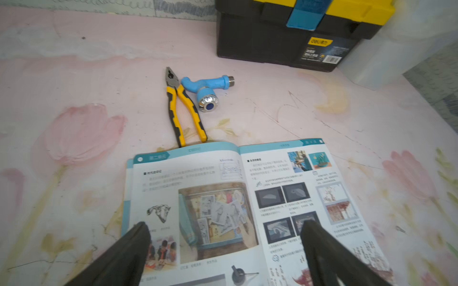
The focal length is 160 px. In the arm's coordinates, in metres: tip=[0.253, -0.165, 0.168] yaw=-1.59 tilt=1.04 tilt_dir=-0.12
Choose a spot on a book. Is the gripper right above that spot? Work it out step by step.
Book: at (210, 173)
Spot straight below the gripper: (209, 239)
Error right in the picture ~ -0.004 m
Error up in the picture ~ 0.086 m
Picture right, in the arm's axes = (cos(yaw), sin(yaw)) = (cos(-1.59), sin(-1.59)) = (-0.019, -1.000)
Picture up, in the arm's axes = (-sin(yaw), cos(yaw)) = (1.000, -0.019)
Move = error right * picture right + error up * picture up = -0.004 * (-0.019, -1.000) + 0.086 * (1.000, -0.019) = (0.086, 0.002) m
New position = tip + move = (0.253, -0.165) + (0.086, 0.002) = (0.339, -0.163) m
Distance to move = sqrt(0.086**2 + 0.002**2) = 0.086 m
Lined up (within 0.02 m)? 0.086 >= 0.02, so no
